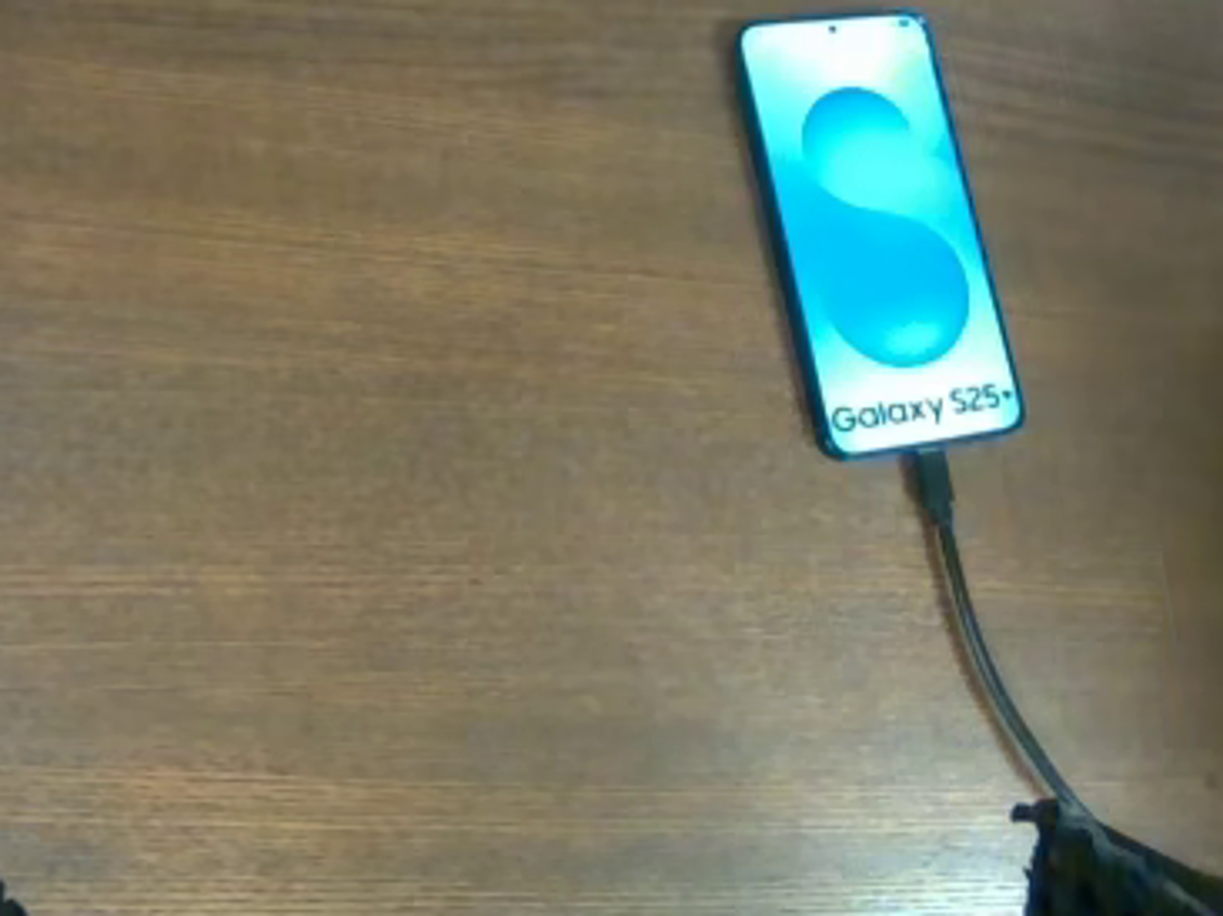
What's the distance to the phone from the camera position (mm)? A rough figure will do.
It's roughly 368 mm from the lens.
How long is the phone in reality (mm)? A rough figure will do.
It's about 156 mm long.
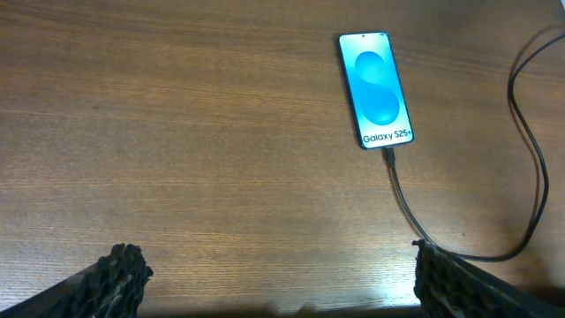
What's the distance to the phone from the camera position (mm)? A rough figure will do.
It's roughly 373 mm from the lens.
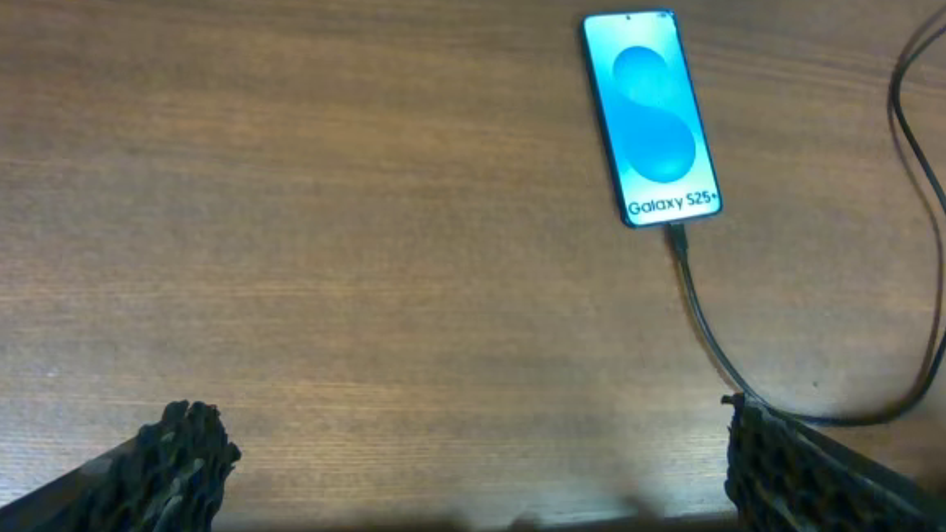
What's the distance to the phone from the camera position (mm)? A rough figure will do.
It's roughly 371 mm from the lens.
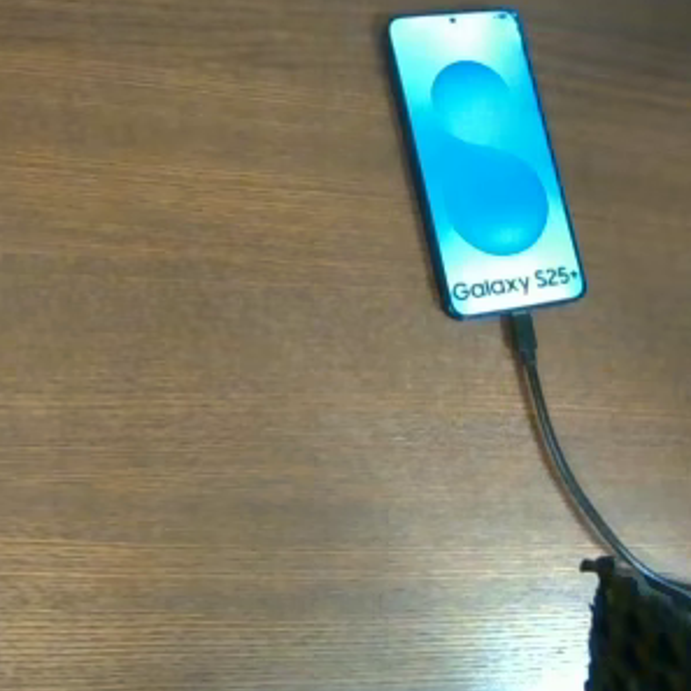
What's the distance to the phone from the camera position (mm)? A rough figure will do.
It's roughly 370 mm from the lens.
